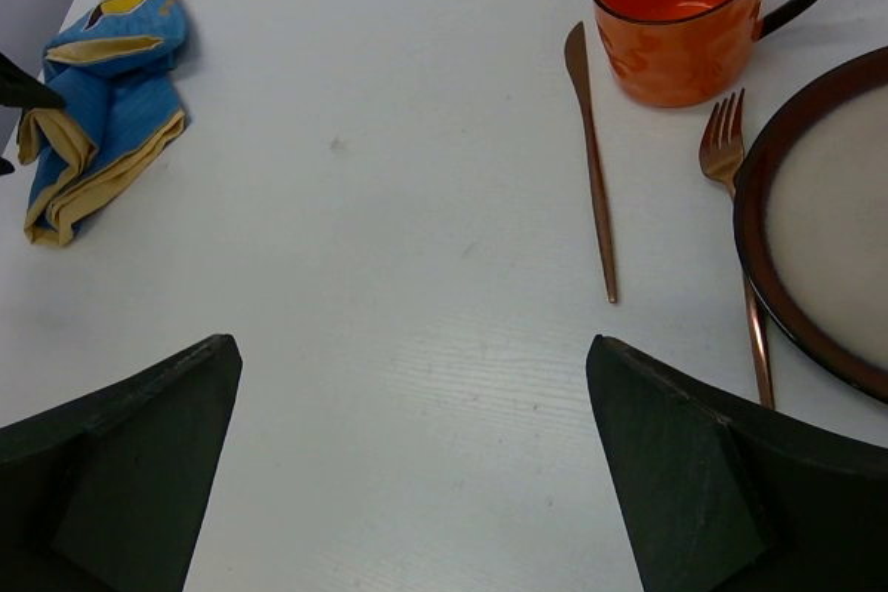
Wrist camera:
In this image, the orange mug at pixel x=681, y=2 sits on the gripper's right.
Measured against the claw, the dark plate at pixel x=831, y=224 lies right.
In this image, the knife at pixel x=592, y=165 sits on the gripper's right.
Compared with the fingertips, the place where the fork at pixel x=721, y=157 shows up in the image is higher.
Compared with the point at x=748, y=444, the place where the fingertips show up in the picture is higher.
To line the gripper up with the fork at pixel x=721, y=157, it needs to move 0.179 meters to the right.
